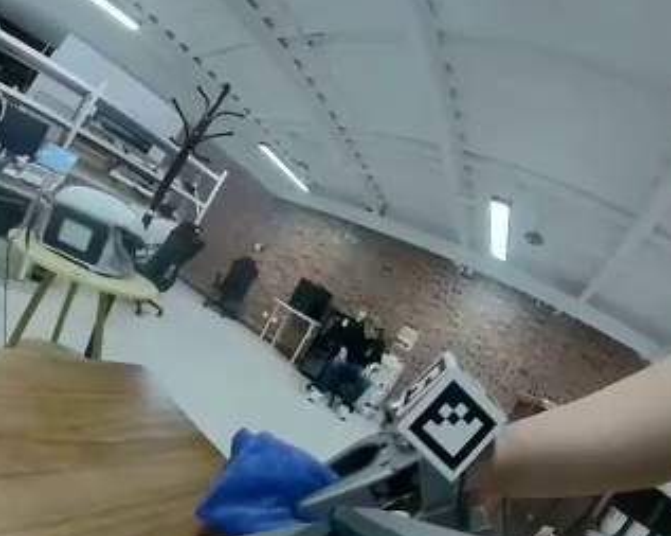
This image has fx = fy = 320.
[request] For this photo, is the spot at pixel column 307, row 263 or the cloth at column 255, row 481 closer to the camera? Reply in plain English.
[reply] Comparing the spot at pixel column 307, row 263 with the cloth at column 255, row 481, the nearer to the camera is the cloth at column 255, row 481.
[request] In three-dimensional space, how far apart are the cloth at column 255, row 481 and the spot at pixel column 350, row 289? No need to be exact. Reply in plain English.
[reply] Straight-line distance, the cloth at column 255, row 481 to the spot at pixel column 350, row 289: 15 ft.
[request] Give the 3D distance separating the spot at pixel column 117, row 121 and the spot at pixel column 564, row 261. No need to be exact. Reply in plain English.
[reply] The Euclidean distance from the spot at pixel column 117, row 121 to the spot at pixel column 564, row 261 measures 18 ft.
